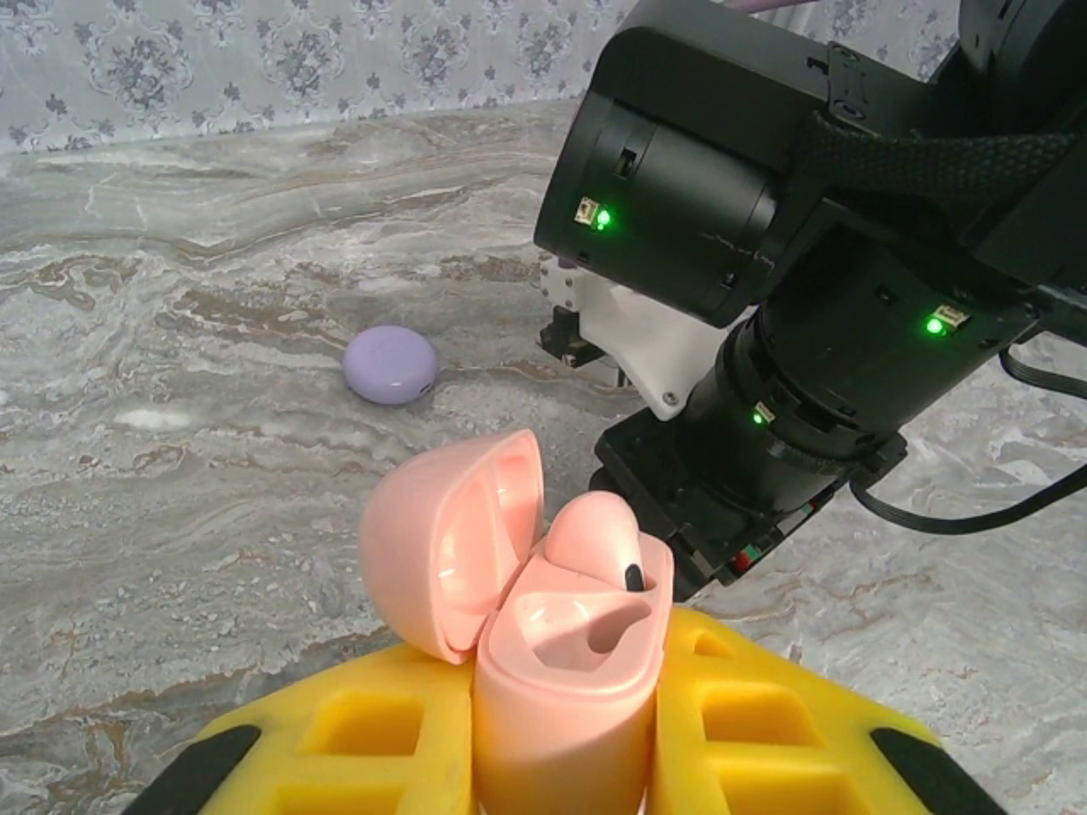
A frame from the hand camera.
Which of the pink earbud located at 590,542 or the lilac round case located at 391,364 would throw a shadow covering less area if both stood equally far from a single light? the pink earbud
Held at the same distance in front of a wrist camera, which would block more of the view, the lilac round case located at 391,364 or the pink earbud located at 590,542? the lilac round case
